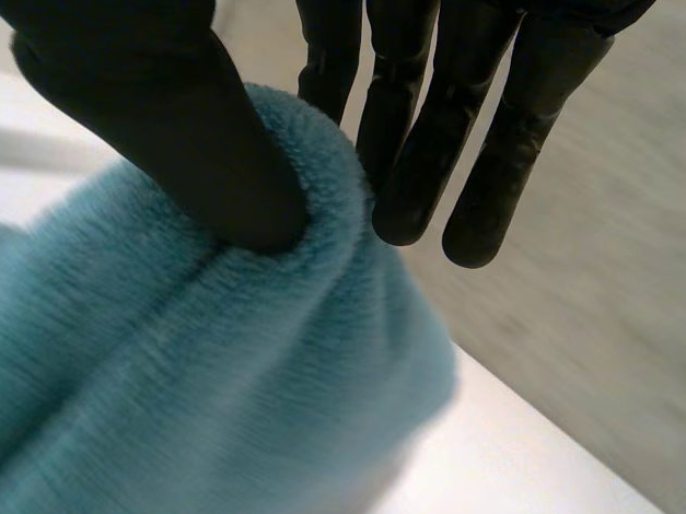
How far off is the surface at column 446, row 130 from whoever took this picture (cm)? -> 13.4
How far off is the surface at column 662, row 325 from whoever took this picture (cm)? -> 51.9
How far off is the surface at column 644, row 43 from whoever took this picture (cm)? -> 51.8
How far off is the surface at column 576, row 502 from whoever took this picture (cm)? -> 43.0
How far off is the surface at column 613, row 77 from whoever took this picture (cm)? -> 53.5
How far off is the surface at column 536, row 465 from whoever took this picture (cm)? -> 45.6
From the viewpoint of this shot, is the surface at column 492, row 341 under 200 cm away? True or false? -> True
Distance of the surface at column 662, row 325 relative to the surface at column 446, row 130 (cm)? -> 53.5
